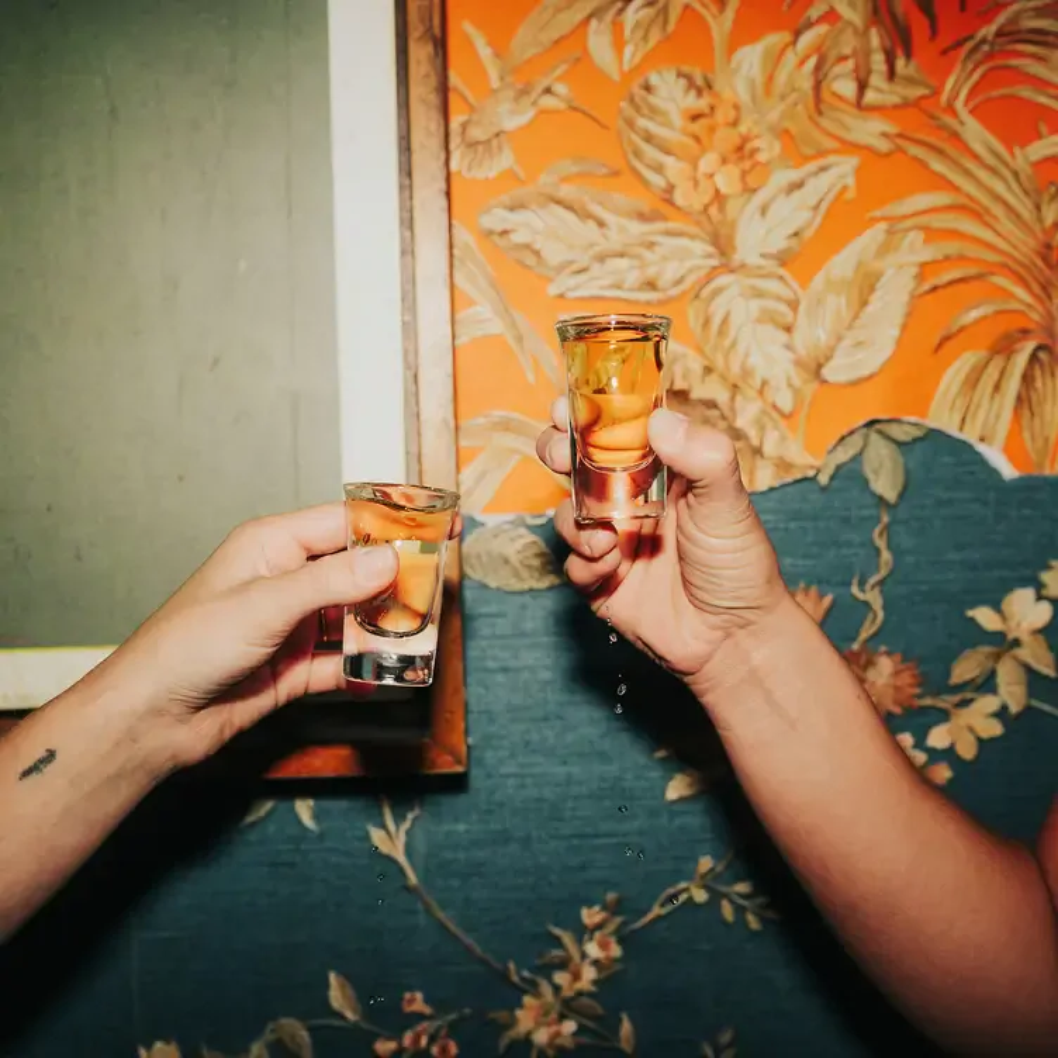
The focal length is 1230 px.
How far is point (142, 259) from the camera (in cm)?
69.6
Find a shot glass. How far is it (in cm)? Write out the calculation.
Pixel: (614, 414)
Edges: (614, 313), (616, 518)
Apparent span = √((616 − 614)² + (518 − 313)²) = 205 px
Physical span ≈ 9.8 cm
Depth = focal length × physical span / apparent span = 1230 × 9.8 / 205 = 58.8 cm
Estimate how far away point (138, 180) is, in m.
0.693
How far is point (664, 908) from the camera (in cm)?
75.3
